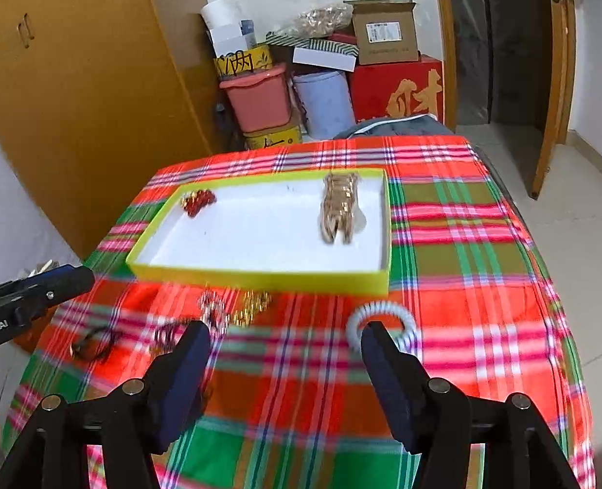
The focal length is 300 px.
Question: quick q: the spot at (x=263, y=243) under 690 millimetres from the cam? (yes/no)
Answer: Yes

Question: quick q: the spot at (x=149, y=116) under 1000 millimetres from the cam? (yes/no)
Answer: Yes

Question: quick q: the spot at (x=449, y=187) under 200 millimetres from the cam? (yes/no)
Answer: No

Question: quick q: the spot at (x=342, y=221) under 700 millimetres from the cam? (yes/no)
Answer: Yes

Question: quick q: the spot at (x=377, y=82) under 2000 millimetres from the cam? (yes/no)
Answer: Yes

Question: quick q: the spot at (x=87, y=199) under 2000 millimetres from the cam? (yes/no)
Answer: Yes

